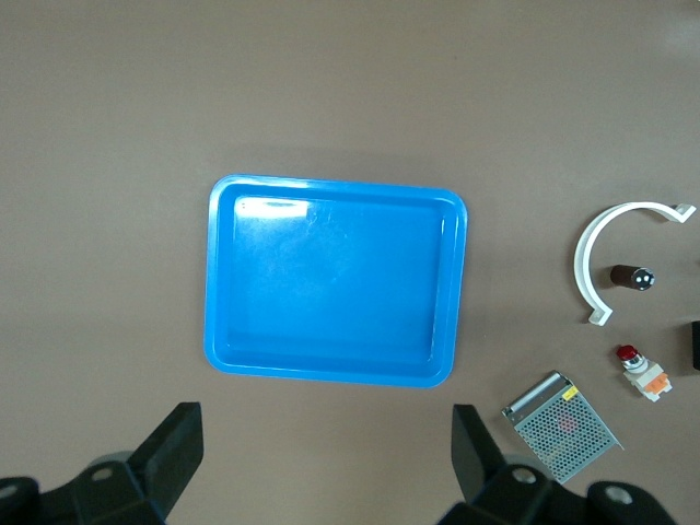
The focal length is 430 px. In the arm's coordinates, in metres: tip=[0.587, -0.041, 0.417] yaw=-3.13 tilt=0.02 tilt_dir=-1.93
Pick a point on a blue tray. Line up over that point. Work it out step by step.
Blue tray: at (334, 278)
Spot straight below the gripper: (344, 292)
Error right in the image ≈ -0.013 m
Error up in the image ≈ 0.019 m
Image right, in the arm's axes = (cos(yaw), sin(yaw)) = (cos(-3.13), sin(-3.13)) = (-1.000, -0.012)
Image up, in the arm's axes = (-sin(yaw), cos(yaw)) = (0.012, -1.000)
Move = error right × image right + error up × image up = -0.013 × (-1.000, -0.012) + 0.019 × (0.012, -1.000) = (0.013, -0.019) m
New position = tip + move = (0.587, -0.041) + (0.013, -0.019) = (0.600, -0.060) m
Distance to move = √(0.013² + (-0.019)²) = 0.023 m
Lined up to begin with (within 0.02 m)? 0.023 ≥ 0.02, so no
